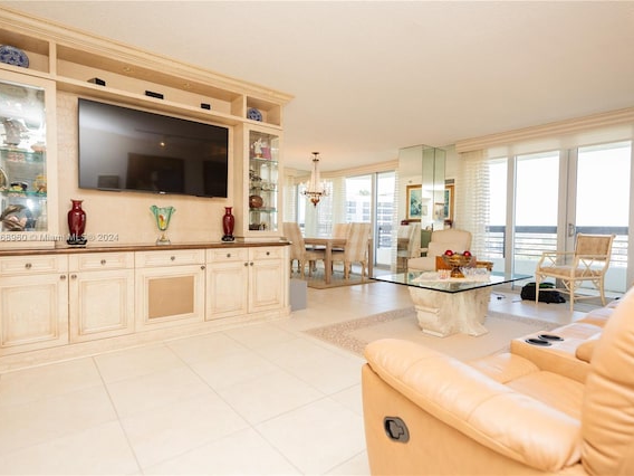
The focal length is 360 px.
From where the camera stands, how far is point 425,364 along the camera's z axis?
1.01 metres

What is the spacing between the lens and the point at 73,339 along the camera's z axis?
2783 mm

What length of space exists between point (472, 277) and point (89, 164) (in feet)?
12.0

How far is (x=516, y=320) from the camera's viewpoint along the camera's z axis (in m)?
3.83

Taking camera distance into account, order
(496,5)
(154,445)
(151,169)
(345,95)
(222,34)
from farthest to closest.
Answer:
(345,95), (151,169), (222,34), (496,5), (154,445)

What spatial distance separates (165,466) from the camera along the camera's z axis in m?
1.54

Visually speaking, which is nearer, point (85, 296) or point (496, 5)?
point (496, 5)

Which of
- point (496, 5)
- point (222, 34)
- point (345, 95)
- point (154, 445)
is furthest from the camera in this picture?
point (345, 95)

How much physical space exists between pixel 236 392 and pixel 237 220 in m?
2.14

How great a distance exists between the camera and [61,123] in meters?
3.06

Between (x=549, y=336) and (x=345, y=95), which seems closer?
(x=549, y=336)

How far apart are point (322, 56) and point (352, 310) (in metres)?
2.76

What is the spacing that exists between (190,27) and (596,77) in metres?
3.70

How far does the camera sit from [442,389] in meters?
0.91

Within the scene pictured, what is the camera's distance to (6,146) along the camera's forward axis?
276 centimetres

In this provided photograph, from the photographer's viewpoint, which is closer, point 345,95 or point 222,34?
point 222,34

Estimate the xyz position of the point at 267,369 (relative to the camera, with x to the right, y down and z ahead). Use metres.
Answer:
(-0.35, 0.93, 2.54)

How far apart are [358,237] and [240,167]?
120 inches

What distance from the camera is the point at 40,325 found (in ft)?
8.75

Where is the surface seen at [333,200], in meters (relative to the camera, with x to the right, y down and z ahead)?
(0.42, -0.96, 9.15)

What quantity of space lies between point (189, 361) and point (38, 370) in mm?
999

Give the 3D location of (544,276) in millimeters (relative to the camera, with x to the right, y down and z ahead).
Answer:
(3087, 524, 4706)

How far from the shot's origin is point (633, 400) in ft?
1.97
